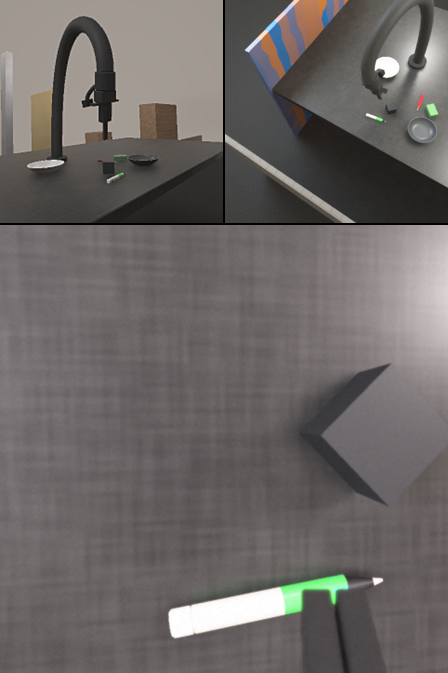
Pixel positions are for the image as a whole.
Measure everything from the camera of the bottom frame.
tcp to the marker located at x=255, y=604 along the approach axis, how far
9.1 centimeters
